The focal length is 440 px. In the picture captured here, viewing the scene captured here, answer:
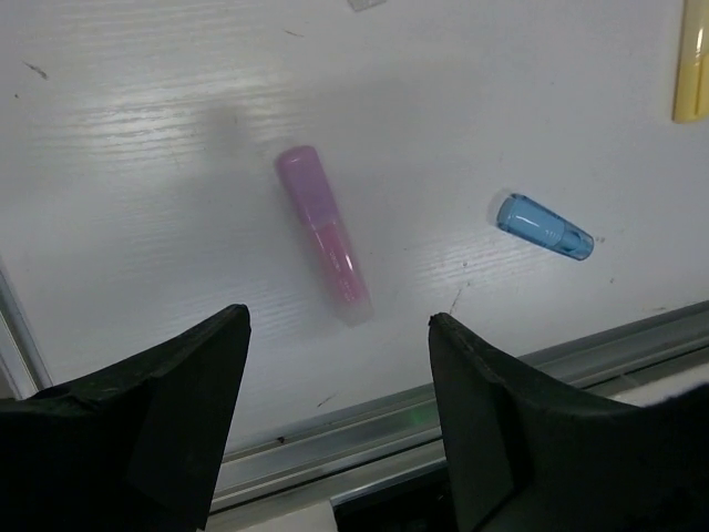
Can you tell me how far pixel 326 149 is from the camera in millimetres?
258

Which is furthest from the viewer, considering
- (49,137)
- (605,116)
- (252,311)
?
(605,116)

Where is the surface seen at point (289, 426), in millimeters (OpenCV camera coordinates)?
(-46, 112, 311)

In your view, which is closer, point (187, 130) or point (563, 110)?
point (187, 130)

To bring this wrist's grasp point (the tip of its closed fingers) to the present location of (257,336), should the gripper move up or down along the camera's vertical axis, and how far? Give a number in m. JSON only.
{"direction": "down", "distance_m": 0.026}

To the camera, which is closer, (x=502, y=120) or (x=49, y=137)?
(x=49, y=137)

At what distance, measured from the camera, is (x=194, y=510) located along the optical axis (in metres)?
0.102

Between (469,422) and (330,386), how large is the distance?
0.221m

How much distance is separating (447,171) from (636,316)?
0.755ft

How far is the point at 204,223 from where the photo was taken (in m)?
0.252

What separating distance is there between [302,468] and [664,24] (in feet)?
1.341

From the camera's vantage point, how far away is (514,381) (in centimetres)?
8.4

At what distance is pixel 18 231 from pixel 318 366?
19.1cm

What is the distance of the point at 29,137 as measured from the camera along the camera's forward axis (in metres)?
0.216

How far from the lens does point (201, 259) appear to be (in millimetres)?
257

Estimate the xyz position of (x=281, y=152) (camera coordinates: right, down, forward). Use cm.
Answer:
(-4.2, -6.8, 25.0)

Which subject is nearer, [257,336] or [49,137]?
[49,137]

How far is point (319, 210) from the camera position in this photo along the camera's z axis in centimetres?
25.3

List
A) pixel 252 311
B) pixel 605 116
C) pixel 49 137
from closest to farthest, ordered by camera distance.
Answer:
1. pixel 49 137
2. pixel 252 311
3. pixel 605 116

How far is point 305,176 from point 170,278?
100 mm

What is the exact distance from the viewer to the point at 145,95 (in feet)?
0.736

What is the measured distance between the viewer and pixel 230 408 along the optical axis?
13.2 centimetres

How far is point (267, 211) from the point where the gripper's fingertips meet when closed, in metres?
0.130

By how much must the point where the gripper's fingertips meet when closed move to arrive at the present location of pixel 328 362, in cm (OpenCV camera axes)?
(-1.2, 4.8, 15.3)

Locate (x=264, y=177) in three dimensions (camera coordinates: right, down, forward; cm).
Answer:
(-5.3, -5.4, 25.3)

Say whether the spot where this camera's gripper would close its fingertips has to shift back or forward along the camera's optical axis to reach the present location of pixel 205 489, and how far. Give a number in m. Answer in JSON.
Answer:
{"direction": "back", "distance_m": 0.039}

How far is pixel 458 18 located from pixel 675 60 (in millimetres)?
174
